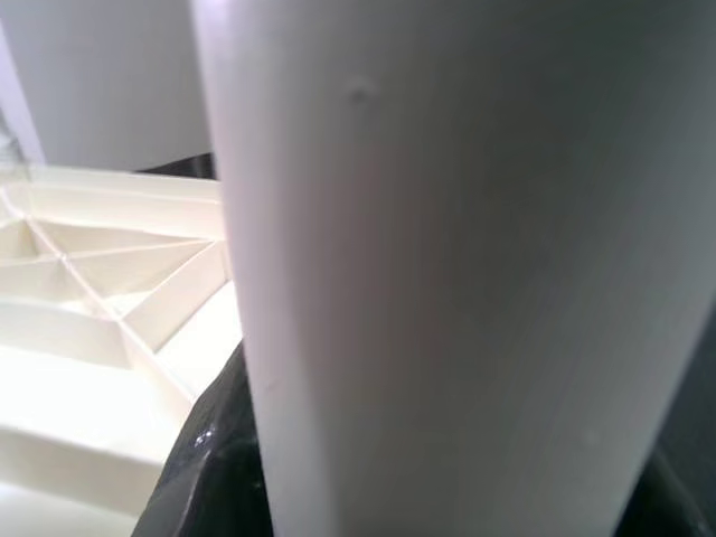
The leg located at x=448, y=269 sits 4.8 centimetres from the camera.
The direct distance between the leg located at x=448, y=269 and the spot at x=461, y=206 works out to 0.7 centimetres.
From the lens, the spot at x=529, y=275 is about 4.8 centimetres away.
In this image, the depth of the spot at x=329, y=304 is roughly 5.2 centimetres.
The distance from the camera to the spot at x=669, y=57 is 4.1 centimetres.
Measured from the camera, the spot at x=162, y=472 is 6.0 centimetres away.
